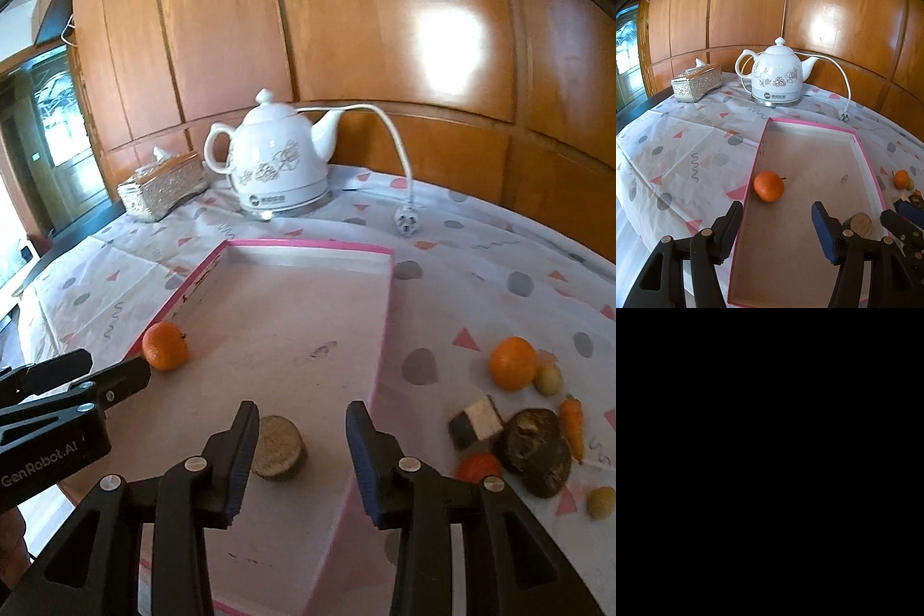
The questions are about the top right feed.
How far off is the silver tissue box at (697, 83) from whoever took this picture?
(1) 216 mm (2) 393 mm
2
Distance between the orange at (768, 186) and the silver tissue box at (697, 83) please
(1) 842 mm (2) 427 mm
2
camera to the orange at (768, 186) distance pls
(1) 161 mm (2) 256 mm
1
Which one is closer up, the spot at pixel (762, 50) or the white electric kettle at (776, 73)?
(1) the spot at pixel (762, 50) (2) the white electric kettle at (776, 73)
2
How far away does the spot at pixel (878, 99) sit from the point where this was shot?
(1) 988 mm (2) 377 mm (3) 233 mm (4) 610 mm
2
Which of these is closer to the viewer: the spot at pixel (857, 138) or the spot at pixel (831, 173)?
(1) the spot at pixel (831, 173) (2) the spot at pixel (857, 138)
1
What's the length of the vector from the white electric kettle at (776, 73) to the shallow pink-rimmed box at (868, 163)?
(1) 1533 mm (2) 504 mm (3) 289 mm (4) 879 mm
3
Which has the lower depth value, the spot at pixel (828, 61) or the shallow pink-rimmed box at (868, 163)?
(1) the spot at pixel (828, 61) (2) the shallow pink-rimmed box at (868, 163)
2
